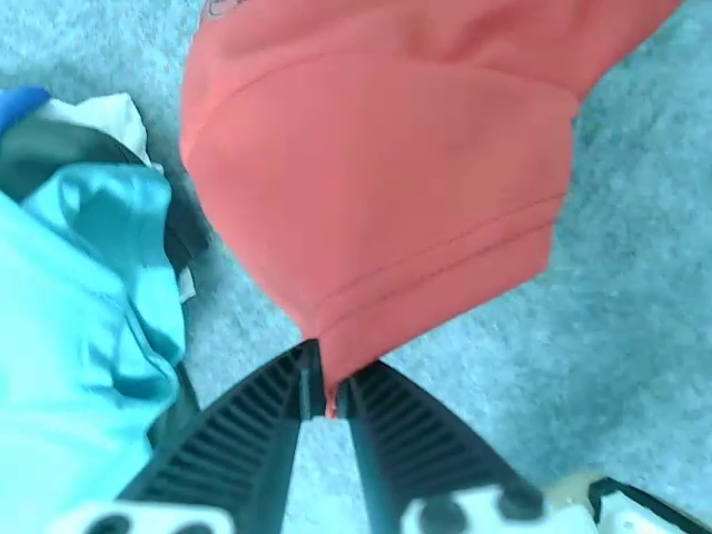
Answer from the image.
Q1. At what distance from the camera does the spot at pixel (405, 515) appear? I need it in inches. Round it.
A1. The distance between the lens and the spot at pixel (405, 515) is 3 inches.

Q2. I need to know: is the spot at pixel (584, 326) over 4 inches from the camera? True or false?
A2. true

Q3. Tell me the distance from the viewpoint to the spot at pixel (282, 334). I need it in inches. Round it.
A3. The range from the camera to the spot at pixel (282, 334) is 10 inches.

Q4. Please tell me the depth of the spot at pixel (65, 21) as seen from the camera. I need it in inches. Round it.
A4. The range from the camera to the spot at pixel (65, 21) is 9 inches.

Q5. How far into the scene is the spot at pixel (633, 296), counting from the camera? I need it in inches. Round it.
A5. As far as I can tell, the spot at pixel (633, 296) is 9 inches from the camera.

